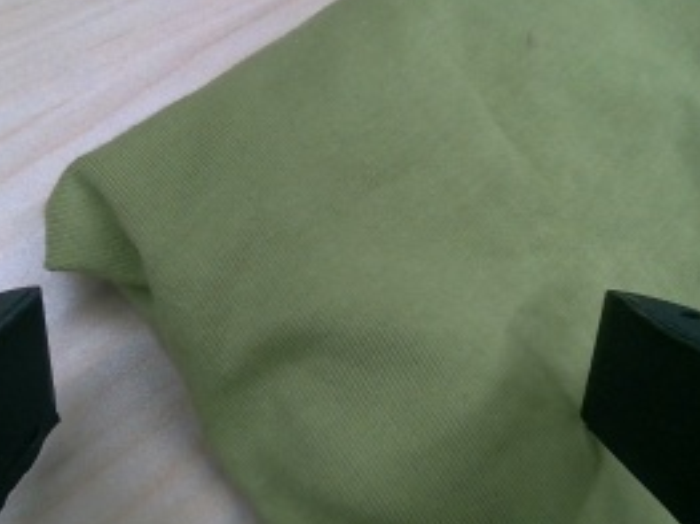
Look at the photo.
Using depth, how far is the surface at 586,509 from the surface at 67,3? 5.9 inches
Report the depth value at the surface at 38,432. 3.1 inches
What depth would a depth sensor at the camera report for the surface at 67,3? 5.2 inches
What depth would a depth sensor at the camera report for the surface at 254,461? 3.6 inches
In this picture, how far from the camera is the surface at 586,509? 3.8 inches
